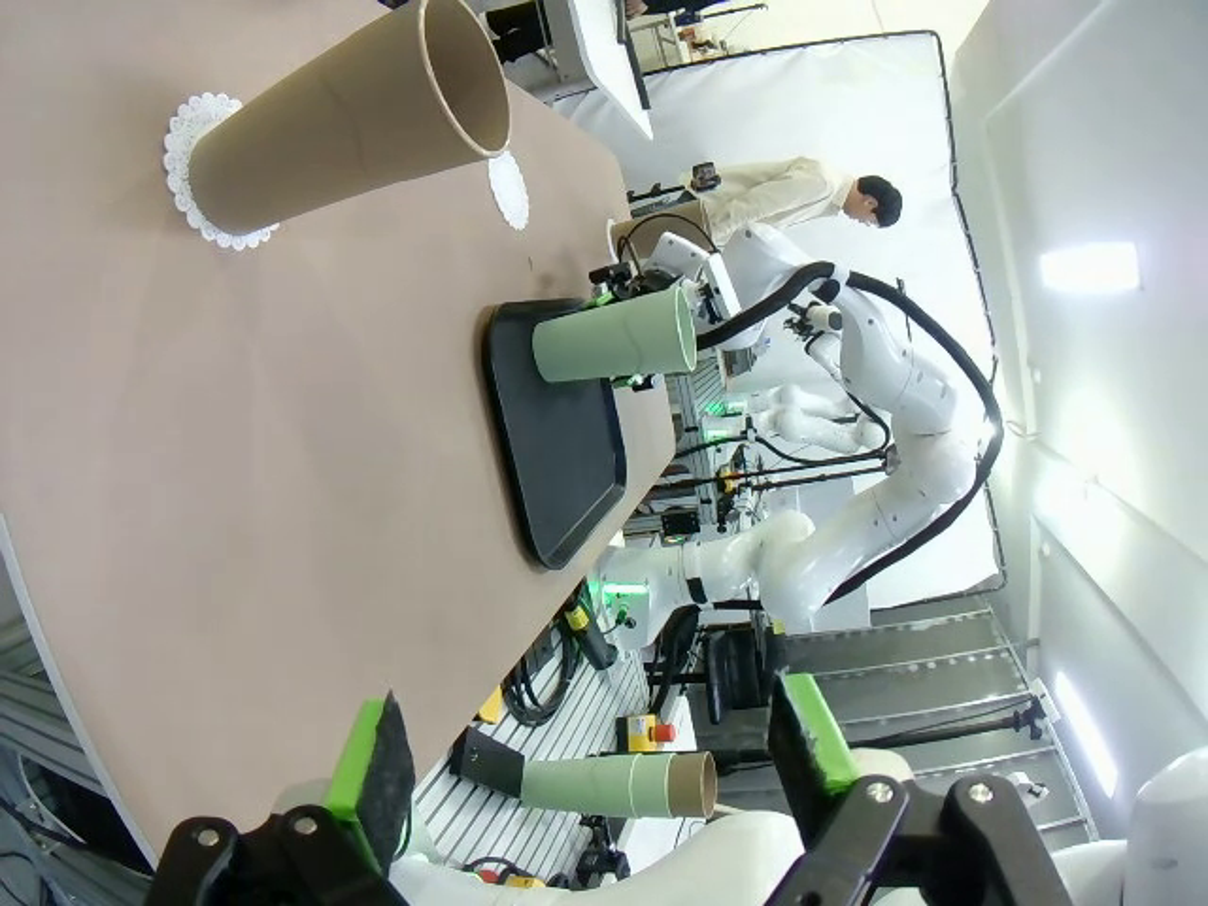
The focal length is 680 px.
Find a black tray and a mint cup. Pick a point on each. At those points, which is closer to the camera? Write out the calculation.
Black tray: at (559, 429), depth: about 73.3 cm
Mint cup: at (644, 335), depth: about 65.4 cm
Compare the depths: 65.4 < 73.3
Closer to the camera: mint cup
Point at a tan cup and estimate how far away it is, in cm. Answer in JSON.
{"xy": [404, 102], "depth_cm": 24.3}
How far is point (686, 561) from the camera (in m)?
1.17
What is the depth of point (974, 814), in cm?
7.7
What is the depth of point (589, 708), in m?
1.08
